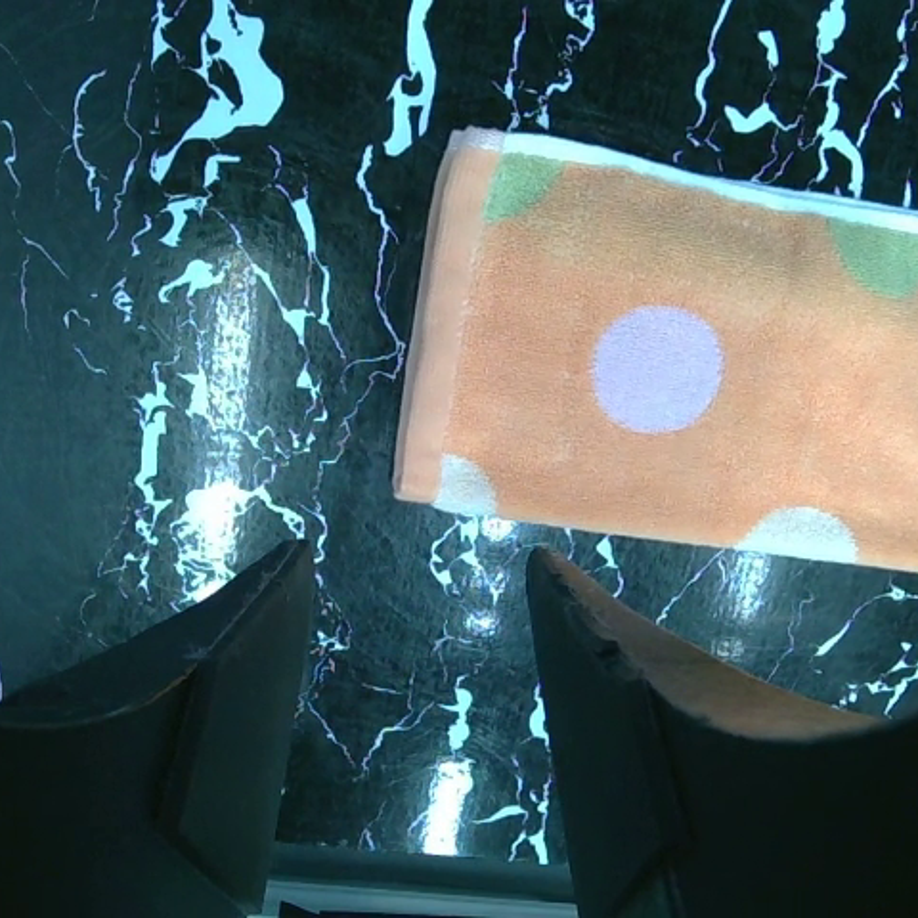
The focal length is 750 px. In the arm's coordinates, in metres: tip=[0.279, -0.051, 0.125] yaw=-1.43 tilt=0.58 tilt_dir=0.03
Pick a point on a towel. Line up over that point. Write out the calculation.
Towel: pixel (658, 352)
Spot straight below the gripper: (401, 429)
Error right in the picture ~ 0.087 m
Error up in the picture ~ 0.026 m
Picture right, in the arm's axes = (cos(yaw), sin(yaw)) = (cos(-1.43), sin(-1.43)) = (0.140, -0.990)
Picture up, in the arm's axes = (-sin(yaw), cos(yaw)) = (0.990, 0.140)
Move = error right * picture right + error up * picture up = 0.087 * (0.140, -0.990) + 0.026 * (0.990, 0.140) = (0.038, -0.082) m
Goal = tip + move = (0.279, -0.051) + (0.038, -0.082) = (0.317, -0.133) m
Length of the move = sqrt(0.038**2 + (-0.082)**2) = 0.090 m
Lined up before the move (within 0.02 m)? 0.090 >= 0.02, so no
